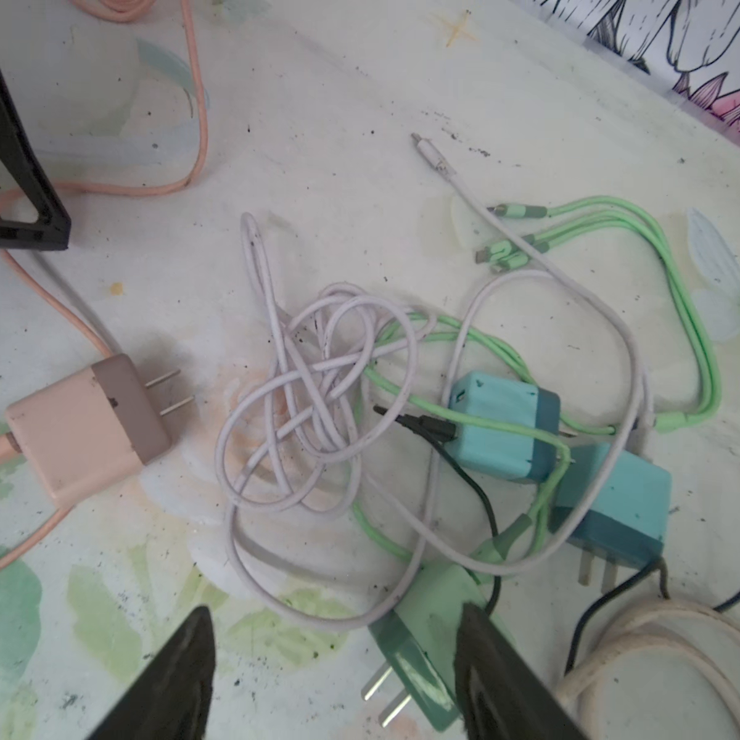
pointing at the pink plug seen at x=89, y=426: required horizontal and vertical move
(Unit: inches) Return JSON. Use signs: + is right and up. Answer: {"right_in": -3.6, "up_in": 0.2}
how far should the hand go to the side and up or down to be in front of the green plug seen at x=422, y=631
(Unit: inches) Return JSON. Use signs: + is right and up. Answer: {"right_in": 1.4, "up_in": -2.4}
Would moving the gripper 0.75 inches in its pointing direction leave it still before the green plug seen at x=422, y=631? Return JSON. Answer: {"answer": true}
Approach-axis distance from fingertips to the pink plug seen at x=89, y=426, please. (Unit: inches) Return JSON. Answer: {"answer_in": 2.9}
